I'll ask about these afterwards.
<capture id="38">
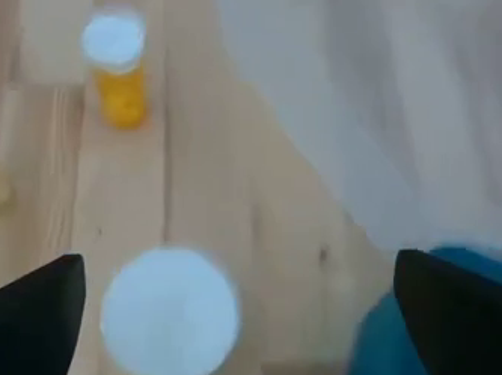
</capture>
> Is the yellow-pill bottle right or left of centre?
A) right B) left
B) left
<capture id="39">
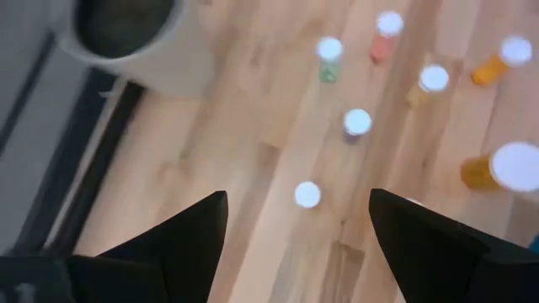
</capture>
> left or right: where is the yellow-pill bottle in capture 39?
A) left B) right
B) right
